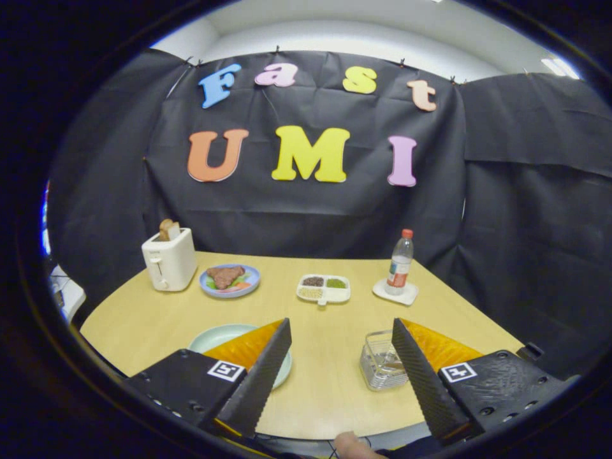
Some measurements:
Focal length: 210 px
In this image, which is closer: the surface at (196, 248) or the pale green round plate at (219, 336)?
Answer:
pale green round plate at (219, 336)
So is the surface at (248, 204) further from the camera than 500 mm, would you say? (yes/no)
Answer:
Yes.
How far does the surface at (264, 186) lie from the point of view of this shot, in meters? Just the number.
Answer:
0.917
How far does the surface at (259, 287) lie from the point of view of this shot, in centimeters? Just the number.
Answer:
61.1
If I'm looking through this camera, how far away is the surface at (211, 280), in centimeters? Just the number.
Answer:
58.9
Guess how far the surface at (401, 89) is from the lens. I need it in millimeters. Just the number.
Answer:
785
